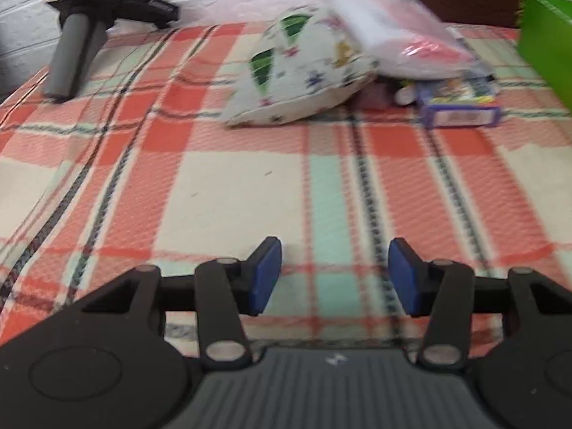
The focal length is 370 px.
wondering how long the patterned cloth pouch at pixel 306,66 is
approximately 0.10 m

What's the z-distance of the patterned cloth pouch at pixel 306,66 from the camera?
approximately 0.22 m

